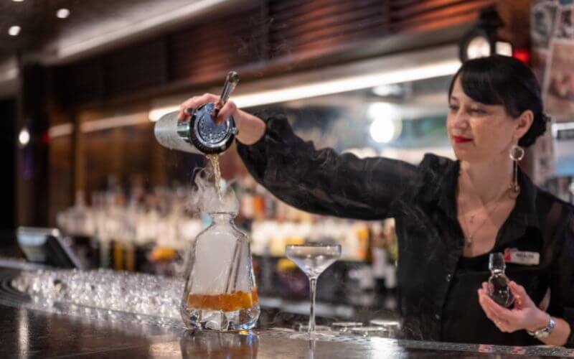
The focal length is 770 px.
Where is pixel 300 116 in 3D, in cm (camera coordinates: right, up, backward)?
(7, 30, -371)

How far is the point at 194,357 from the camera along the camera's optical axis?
3.58 ft

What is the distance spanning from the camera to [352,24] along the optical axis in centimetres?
387

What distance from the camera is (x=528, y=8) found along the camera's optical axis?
341 centimetres

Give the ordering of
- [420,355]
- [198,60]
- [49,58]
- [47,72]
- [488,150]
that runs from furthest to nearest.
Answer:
[47,72] → [198,60] → [49,58] → [488,150] → [420,355]

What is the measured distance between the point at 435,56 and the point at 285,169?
7.27 ft

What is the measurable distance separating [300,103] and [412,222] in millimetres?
2479

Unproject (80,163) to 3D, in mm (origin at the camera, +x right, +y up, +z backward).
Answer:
(-1937, 151, -7227)

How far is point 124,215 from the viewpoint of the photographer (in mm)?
5945

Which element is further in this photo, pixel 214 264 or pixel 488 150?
pixel 488 150

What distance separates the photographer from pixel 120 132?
22.4ft

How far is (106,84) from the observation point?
5.95m

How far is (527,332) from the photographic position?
178cm

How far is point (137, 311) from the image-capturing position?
1625 mm

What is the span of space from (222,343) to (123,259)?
163 inches

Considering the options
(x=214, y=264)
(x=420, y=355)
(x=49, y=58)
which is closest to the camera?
(x=420, y=355)

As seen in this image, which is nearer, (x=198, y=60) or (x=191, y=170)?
(x=191, y=170)

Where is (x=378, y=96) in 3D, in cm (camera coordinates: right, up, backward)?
(53, 48, -448)

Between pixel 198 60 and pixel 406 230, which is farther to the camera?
pixel 198 60

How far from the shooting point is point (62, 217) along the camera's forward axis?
21.6 feet

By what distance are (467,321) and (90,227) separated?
4.76 m

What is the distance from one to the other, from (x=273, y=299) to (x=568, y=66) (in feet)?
6.23

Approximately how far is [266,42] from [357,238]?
195 centimetres
